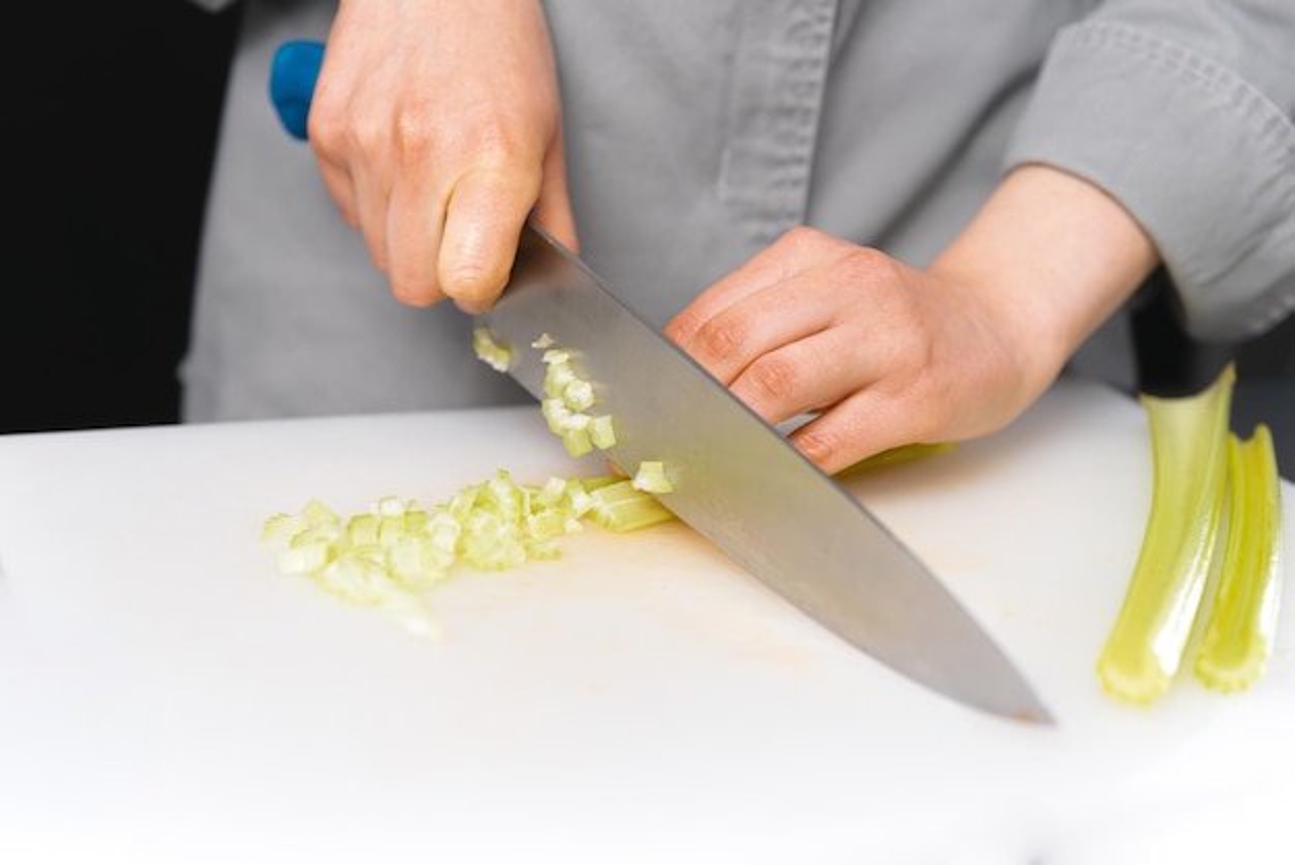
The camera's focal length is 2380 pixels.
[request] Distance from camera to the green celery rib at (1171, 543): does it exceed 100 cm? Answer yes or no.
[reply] No.
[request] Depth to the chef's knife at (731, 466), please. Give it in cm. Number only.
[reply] 66.7
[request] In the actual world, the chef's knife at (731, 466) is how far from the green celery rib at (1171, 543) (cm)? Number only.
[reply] 13.2
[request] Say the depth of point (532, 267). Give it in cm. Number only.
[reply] 70.6
